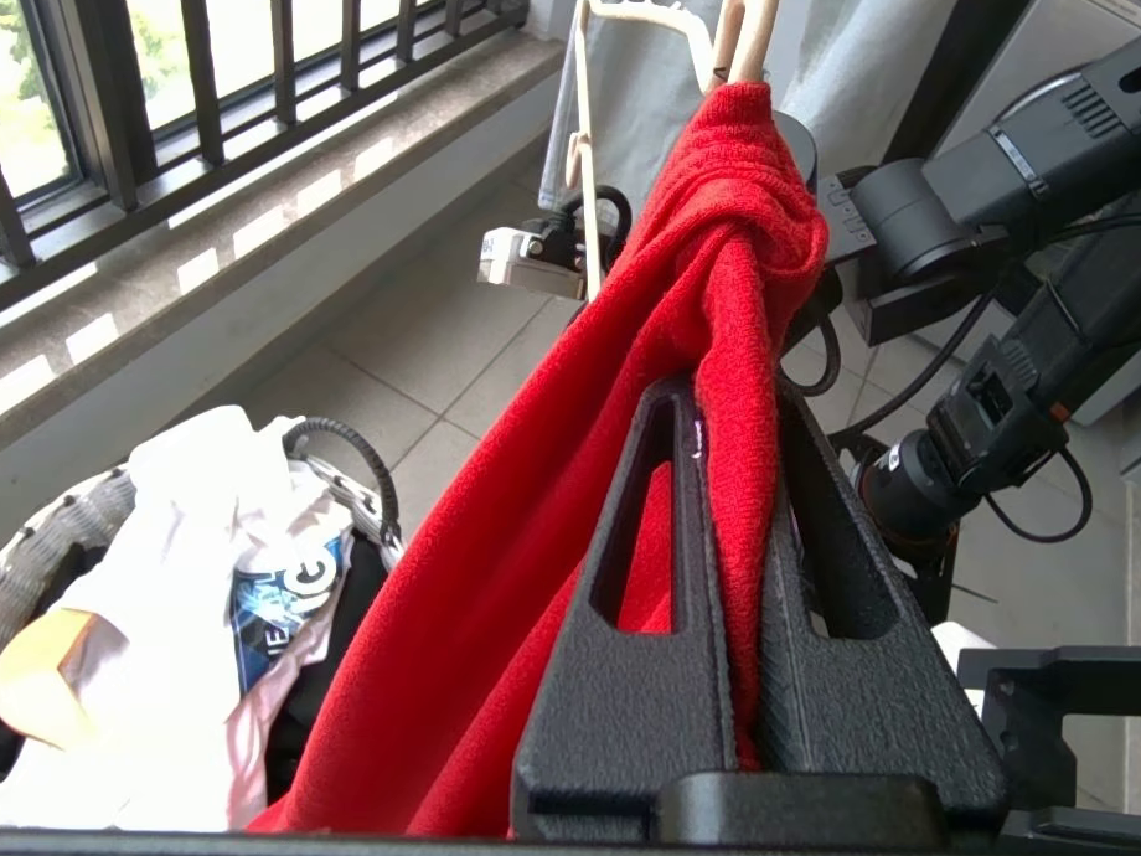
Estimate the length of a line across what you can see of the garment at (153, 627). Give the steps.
True size ~ 19.2 cm
Edge pixels: (63, 594), (293, 680)
Size in pixels = sqrt((293 - 63)**2 + (680 - 594)**2) = 246 px
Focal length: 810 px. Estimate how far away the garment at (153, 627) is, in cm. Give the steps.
Distance = focal length * true size / size in pixels = 810 * 19.2 / 246 = 63.2 cm
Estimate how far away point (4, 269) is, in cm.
81.0
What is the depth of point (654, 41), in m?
0.930
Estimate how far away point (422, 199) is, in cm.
136.3
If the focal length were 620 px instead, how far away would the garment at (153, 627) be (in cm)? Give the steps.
Distance = focal length * true size / size in pixels = 620 * 19.2 / 246 = 48.4 cm
